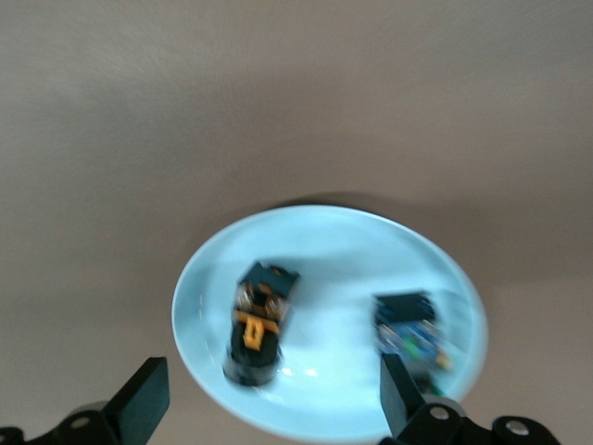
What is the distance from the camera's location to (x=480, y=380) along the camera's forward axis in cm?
23.9

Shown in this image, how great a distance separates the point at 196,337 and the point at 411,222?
15.5 cm

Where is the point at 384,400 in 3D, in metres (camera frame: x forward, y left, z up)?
(0.142, -0.034, -0.069)

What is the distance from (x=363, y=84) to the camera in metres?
0.165

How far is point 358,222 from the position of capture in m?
0.191

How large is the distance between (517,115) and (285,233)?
12.7 cm

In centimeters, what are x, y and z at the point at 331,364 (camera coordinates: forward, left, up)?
(24.5, -2.2, -9.5)

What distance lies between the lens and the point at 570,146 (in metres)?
0.167

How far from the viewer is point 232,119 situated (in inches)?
7.05

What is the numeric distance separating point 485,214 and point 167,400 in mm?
176

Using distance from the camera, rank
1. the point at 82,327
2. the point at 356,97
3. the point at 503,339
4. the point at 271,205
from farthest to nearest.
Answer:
the point at 82,327, the point at 503,339, the point at 271,205, the point at 356,97

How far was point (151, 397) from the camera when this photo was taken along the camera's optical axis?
133 millimetres

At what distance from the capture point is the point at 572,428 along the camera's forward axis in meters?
0.249

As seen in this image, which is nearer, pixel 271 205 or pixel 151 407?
pixel 151 407

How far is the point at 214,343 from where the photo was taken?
0.243 metres

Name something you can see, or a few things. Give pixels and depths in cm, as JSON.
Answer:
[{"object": "light blue plate", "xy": [324, 245], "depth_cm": 20.3}]

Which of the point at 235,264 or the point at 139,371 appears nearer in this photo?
the point at 139,371

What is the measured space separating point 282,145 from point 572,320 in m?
0.197
